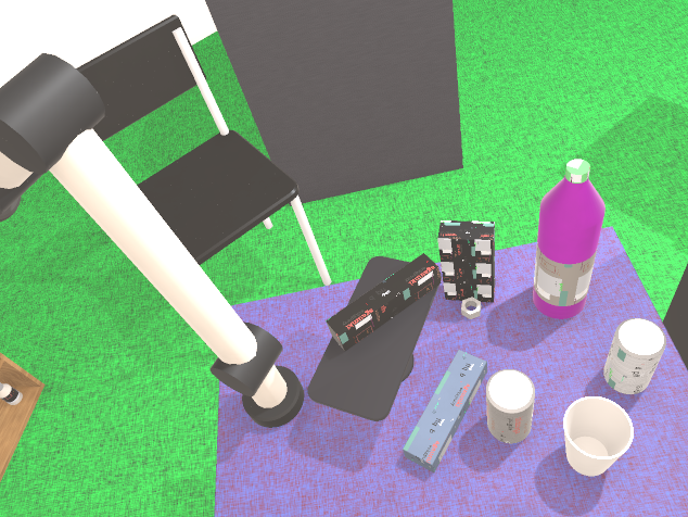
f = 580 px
### How far into the scene is the spot at <448, 131>, counting from the camera in inches? Round it. Tell me briefly.
About 81 inches.

### the depth at the spot at <21, 151> in inches? Round it. Tell me briefly.
Depth: 21 inches.

### What depth does the camera see the can at pixel <634, 355> at in inches? Round it. Tell me briefly.
Estimated at 31 inches.

### Tell me the distance from the viewpoint to the spot at <463, 383>. [inches] Round it. Tell me briefly.
36 inches or so.

### What is the distance between the can at pixel <634, 355> and the spot at <15, 255>, measured point to point in inches? Round it. Tell me briefly.
They're about 95 inches apart.

### What's the range from the camera to the spot at <15, 255> in inches? Round it. Tell me briefly.
96 inches.

### Calculate the distance from the spot at <449, 377> to the spot at <220, 264>. [inches] Round it. Tell me briefly.
About 55 inches.

### Distance from camera to the spot at <220, 304>: does it exceed 18 inches?
Yes.

